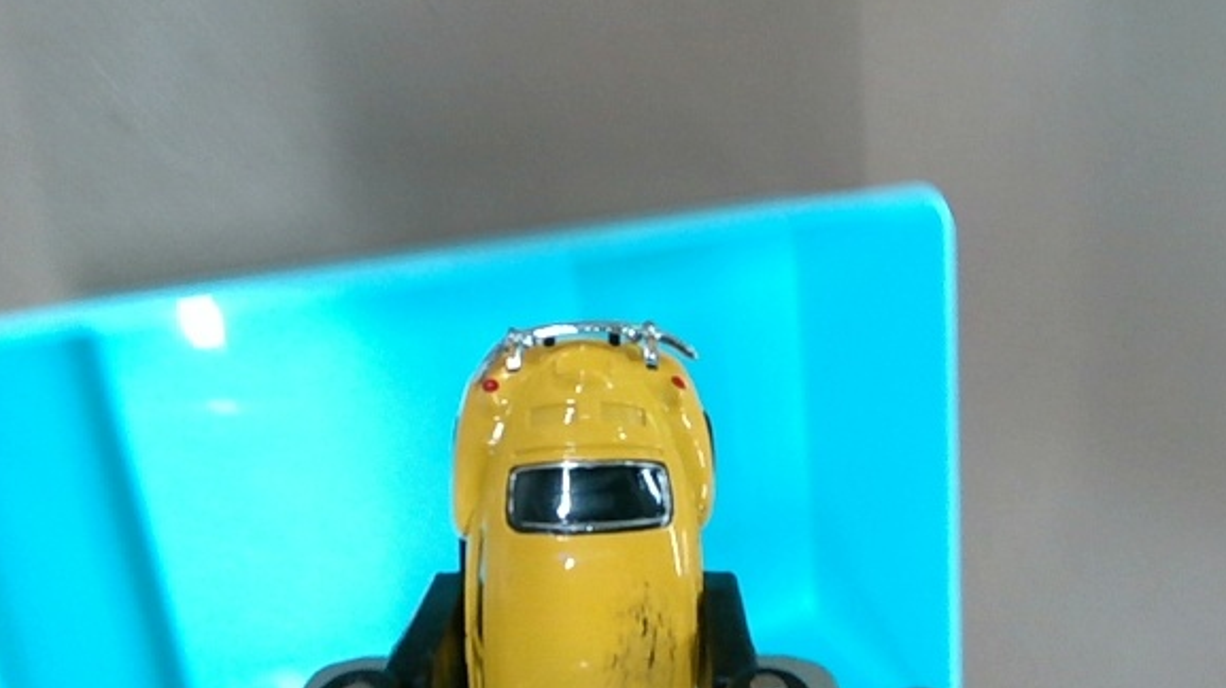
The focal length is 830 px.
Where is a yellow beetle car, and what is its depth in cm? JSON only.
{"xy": [581, 478], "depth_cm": 12.8}
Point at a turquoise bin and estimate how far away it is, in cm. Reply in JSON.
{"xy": [198, 472], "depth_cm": 31.8}
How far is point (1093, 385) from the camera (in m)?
0.48
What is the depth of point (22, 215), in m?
0.29
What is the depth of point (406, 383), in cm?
33.8
